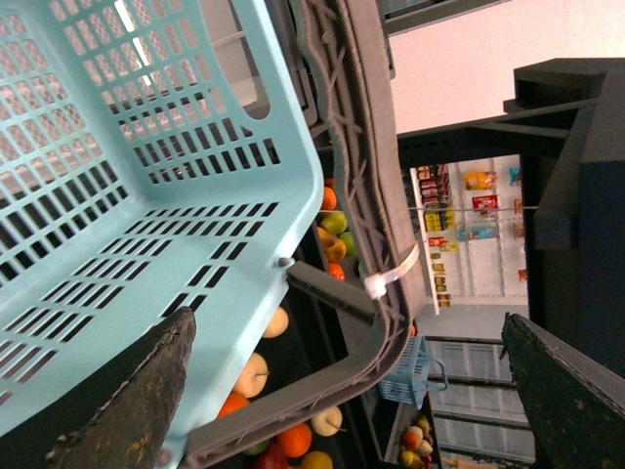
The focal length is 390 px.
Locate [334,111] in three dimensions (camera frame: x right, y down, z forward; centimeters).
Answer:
(0.7, -3.9, 12.0)

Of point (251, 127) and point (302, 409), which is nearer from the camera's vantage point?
point (302, 409)

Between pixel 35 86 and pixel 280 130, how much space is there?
0.203 metres

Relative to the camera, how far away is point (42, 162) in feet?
1.048

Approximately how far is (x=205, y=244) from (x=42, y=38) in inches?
8.79

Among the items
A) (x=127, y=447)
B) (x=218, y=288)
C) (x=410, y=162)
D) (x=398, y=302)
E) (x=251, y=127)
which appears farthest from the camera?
(x=410, y=162)

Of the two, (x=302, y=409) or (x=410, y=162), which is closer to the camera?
(x=302, y=409)

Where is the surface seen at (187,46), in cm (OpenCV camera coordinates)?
(-9.9, -15.3, 30.9)

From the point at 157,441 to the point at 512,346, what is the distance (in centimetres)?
9.0

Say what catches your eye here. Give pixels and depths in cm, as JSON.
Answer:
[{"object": "grey handle", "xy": [377, 243], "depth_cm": 14.6}, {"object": "light blue basket", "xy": [146, 195], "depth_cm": 40.0}]

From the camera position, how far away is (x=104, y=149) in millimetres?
367

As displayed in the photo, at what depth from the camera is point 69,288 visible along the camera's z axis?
303 mm

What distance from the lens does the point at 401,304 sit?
0.161 metres

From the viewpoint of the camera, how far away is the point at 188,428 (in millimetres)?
175

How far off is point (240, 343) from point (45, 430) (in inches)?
6.23

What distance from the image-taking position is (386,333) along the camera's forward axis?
0.543 feet

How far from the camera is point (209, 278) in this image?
0.271 metres

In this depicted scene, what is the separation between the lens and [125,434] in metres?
0.074
